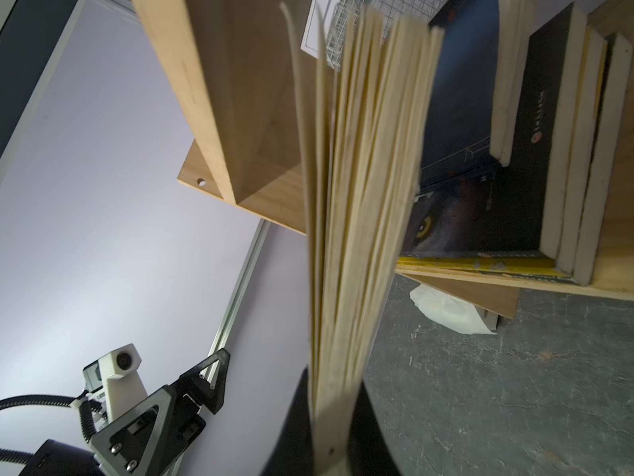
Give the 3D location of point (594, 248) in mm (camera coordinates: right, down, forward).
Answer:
(151, 6, 139)

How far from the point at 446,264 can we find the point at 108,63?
2.749 ft

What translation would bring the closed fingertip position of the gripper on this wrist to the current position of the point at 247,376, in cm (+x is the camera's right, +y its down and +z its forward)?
(-17.8, 28.1, 60.3)

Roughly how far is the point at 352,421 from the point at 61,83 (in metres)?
0.89

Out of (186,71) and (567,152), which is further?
(567,152)

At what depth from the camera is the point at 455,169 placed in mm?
186

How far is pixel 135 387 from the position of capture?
33.5 centimetres

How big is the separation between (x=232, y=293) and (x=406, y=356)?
0.44 meters

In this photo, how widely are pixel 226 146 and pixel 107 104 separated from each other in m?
0.71

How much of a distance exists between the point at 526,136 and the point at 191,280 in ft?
2.27

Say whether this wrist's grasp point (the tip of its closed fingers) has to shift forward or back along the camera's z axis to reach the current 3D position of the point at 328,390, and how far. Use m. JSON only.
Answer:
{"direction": "back", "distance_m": 0.033}

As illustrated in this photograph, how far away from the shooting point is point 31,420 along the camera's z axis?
60.8 cm

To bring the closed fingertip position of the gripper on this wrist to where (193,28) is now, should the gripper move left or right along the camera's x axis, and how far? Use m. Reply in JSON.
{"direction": "left", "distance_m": 0.033}

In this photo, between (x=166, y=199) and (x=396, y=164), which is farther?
(x=166, y=199)

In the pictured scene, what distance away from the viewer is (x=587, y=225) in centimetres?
13.8

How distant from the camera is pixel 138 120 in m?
0.65

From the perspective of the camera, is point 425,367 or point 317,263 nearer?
point 317,263

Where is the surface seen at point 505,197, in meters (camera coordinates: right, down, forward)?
(0.115, -0.023, 0.158)

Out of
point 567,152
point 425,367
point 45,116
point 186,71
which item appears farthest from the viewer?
point 45,116

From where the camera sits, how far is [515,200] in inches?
5.95

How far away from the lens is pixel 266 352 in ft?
2.33

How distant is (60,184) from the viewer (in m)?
0.62

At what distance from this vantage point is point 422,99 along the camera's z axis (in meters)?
0.06

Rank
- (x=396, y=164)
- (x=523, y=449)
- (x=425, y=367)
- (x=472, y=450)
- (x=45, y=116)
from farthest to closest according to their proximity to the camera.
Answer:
(x=45, y=116) > (x=425, y=367) > (x=472, y=450) > (x=523, y=449) > (x=396, y=164)

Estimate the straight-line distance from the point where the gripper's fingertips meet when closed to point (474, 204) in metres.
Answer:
0.15

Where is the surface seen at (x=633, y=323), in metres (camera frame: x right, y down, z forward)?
(0.328, 0.083, 0.264)

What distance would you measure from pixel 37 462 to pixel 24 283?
48.2 centimetres
